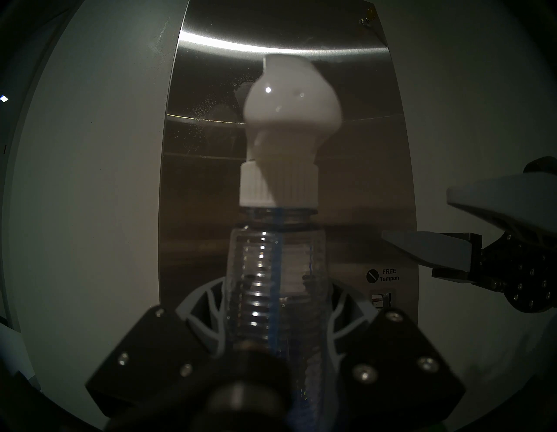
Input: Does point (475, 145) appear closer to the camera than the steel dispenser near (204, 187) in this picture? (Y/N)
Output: N
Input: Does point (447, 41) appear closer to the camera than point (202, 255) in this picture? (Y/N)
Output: N
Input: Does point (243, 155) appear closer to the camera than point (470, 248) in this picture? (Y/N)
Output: N
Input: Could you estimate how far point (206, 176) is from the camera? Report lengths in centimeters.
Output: 21.9 cm
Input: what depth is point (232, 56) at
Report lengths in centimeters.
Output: 23.4 cm
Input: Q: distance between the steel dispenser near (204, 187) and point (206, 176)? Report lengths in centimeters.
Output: 1.2 cm
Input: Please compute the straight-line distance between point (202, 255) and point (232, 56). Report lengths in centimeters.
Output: 23.7 cm
